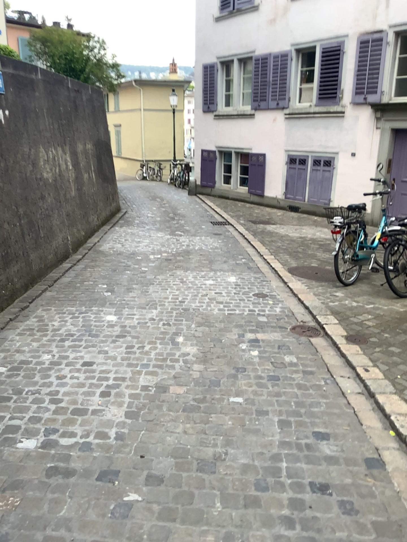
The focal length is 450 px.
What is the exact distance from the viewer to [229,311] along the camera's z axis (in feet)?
14.3

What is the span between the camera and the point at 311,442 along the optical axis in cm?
244

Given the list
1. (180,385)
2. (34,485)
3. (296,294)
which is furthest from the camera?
(296,294)

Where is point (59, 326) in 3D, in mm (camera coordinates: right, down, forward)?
(-1224, 522, 3805)

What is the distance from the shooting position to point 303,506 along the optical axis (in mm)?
1982

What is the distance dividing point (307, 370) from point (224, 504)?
147cm

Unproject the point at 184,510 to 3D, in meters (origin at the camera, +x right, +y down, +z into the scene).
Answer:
(-0.08, 1.06, 1.92)

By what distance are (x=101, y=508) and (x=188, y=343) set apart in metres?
1.79

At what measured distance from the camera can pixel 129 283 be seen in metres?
4.92

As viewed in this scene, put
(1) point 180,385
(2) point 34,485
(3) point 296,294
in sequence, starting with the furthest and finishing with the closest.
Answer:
(3) point 296,294 → (1) point 180,385 → (2) point 34,485

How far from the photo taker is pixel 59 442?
7.62 feet

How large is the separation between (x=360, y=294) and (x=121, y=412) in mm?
3198

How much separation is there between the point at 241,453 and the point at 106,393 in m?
0.96

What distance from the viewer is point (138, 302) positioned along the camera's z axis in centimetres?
441

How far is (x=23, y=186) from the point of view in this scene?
4.75 m

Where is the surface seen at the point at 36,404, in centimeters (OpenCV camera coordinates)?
(-99, 83, 266)

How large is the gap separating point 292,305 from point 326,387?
5.33 feet

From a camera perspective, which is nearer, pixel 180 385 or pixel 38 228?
pixel 180 385

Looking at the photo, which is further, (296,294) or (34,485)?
(296,294)

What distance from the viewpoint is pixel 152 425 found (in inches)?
99.1

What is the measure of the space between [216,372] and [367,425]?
3.40 feet

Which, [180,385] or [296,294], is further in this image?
[296,294]

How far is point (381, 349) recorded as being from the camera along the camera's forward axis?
3.52m
